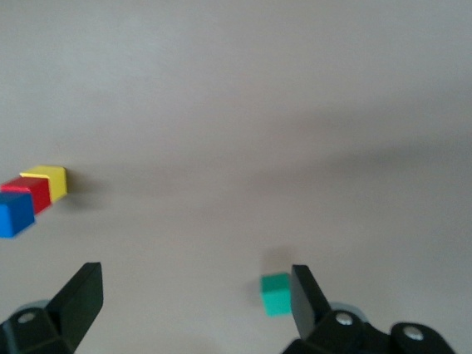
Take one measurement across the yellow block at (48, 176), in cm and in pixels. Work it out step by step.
True size ≈ 6.9 cm
Edges: (36, 166), (67, 192)
Size in the image = √((67 - 36)² + (192 - 166)²) = 40 px
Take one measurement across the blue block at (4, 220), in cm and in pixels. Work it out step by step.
True size ≈ 6.5 cm
Edges: (4, 192), (4, 237)
Size in the image = 237 - 192 = 45 px
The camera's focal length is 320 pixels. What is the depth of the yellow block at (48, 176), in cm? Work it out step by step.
Distance from the camera = focal length · true size / size in the image = 320 · 6.9 / 40 = 55.2 cm
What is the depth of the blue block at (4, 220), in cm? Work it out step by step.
Distance from the camera = focal length · true size / size in the image = 320 · 6.5 / 45 = 46.2 cm
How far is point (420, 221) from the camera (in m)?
0.531
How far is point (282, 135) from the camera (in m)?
0.515
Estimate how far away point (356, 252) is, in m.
0.556
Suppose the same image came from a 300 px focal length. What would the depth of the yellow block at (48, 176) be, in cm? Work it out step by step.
Distance from the camera = focal length · true size / size in the image = 300 · 6.9 / 40 = 51.8 cm
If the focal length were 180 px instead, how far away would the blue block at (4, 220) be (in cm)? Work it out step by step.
Distance from the camera = focal length · true size / size in the image = 180 · 6.5 / 45 = 26.0 cm
